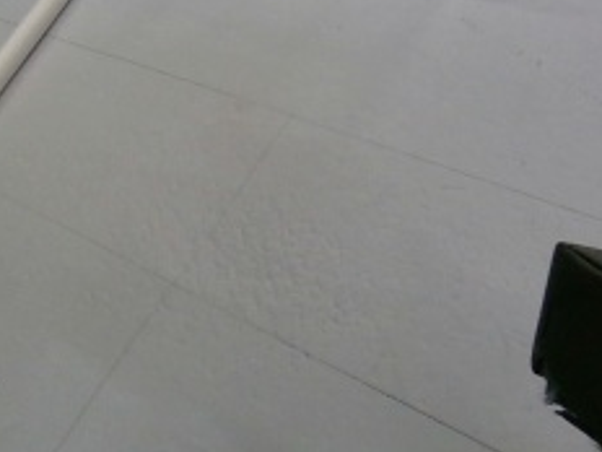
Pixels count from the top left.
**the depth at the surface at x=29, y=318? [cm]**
19.5

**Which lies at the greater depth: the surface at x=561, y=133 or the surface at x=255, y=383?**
surface at x=561, y=133

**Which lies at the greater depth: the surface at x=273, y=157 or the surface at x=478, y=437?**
surface at x=273, y=157

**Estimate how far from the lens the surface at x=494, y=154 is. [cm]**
23.6

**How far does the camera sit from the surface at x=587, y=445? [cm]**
17.7

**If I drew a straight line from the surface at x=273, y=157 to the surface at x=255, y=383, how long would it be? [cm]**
9.5

